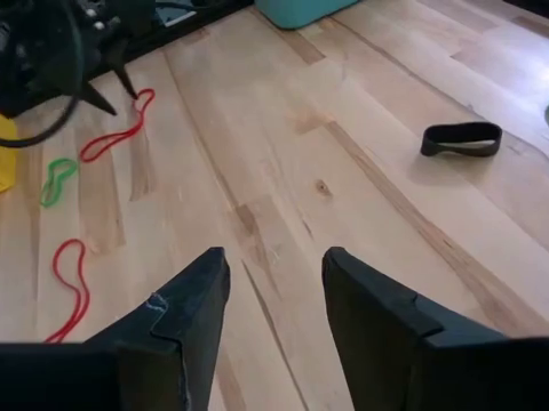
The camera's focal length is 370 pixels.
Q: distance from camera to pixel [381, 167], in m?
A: roughly 0.308 metres
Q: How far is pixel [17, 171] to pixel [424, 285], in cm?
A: roughly 45.1 centimetres
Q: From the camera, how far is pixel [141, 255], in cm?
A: roughly 30.7 centimetres
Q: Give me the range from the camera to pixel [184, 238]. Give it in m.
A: roughly 0.308 metres
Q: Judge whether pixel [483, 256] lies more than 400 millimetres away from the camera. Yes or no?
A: no
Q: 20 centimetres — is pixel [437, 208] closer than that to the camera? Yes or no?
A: no
